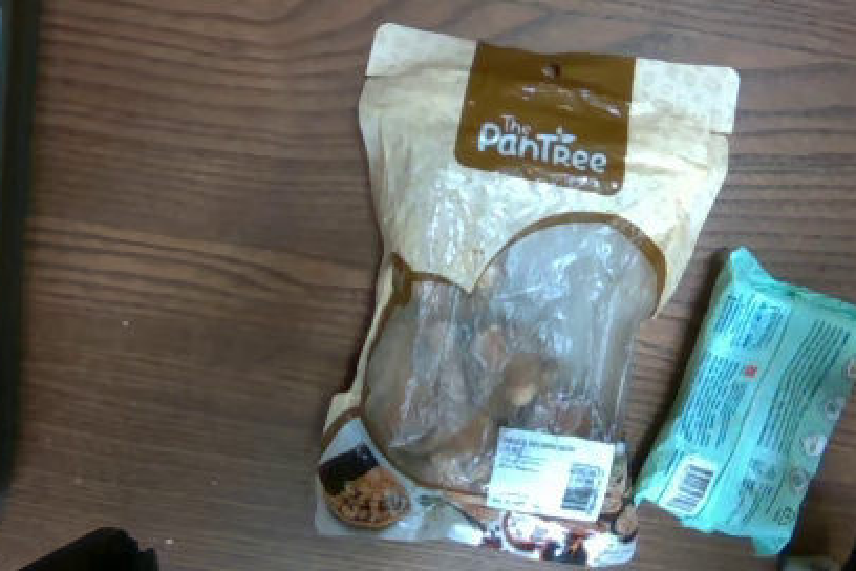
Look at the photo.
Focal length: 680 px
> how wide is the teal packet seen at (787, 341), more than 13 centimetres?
No.
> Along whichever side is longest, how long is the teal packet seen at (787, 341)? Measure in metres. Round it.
~0.12 metres.
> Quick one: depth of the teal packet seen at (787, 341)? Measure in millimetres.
~292 millimetres.
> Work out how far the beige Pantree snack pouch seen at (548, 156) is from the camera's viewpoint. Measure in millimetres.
~280 millimetres.
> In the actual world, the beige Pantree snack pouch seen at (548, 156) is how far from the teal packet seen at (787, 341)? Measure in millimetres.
~130 millimetres.
